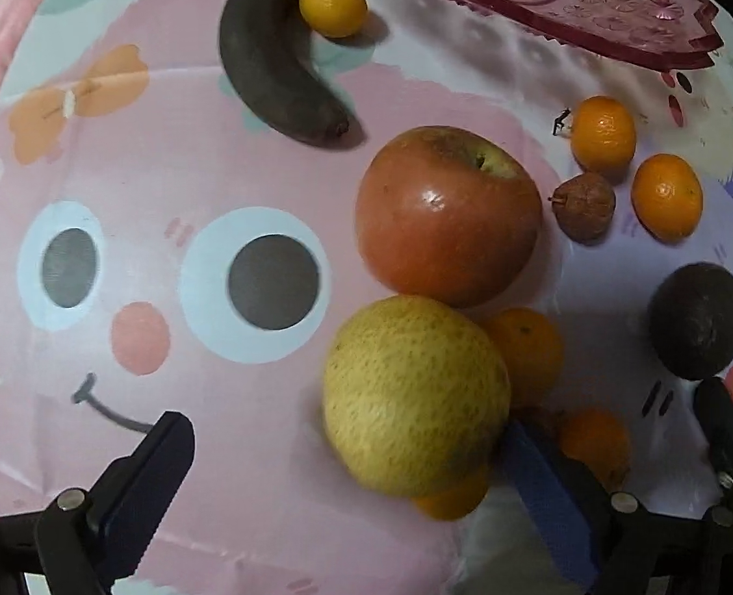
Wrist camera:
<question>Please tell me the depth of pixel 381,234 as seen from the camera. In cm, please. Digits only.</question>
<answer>13</answer>
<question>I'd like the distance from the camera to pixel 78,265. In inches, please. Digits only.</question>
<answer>6</answer>
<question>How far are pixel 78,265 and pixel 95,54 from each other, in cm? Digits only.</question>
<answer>14</answer>
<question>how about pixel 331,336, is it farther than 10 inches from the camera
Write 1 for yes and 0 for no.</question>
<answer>0</answer>
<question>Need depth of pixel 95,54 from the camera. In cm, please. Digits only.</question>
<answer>17</answer>
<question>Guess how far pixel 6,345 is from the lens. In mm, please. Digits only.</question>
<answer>159</answer>
